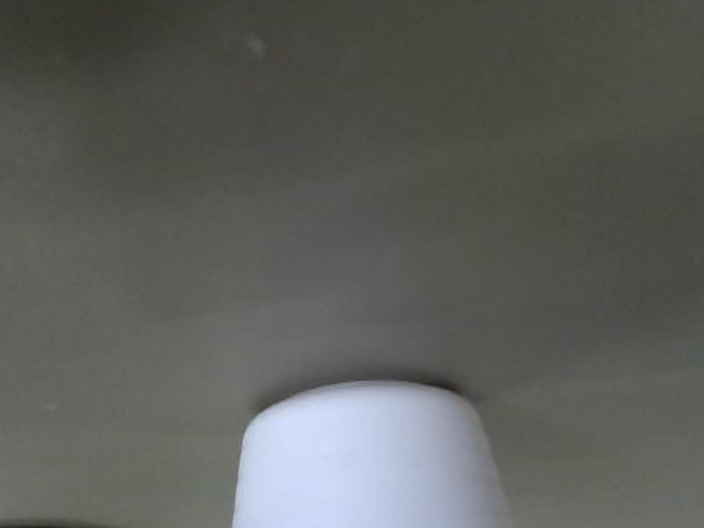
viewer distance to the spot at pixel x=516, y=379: 168 mm
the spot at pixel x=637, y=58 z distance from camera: 74 mm
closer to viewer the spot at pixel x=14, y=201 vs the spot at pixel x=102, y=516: the spot at pixel x=14, y=201
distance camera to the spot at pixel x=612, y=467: 279 mm
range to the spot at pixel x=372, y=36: 67 mm
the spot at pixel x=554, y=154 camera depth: 88 mm
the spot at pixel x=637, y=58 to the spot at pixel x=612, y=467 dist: 237 mm
